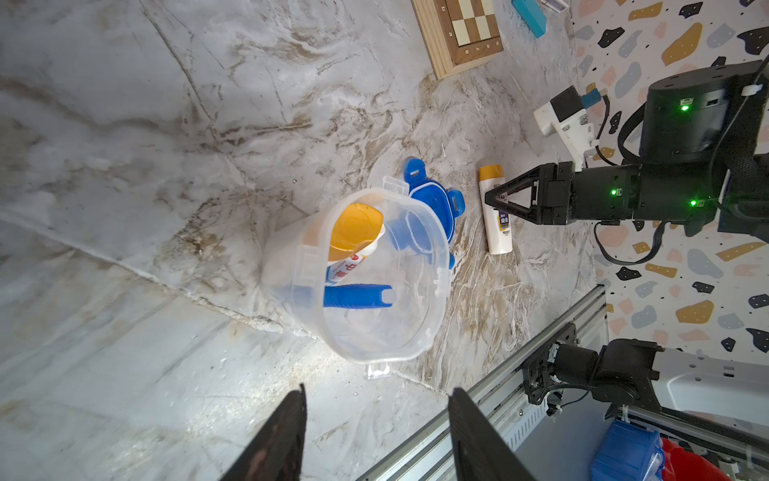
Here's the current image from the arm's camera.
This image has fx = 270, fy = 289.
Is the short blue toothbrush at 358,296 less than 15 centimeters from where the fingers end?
yes
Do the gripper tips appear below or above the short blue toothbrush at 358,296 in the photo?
below
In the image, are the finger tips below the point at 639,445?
no
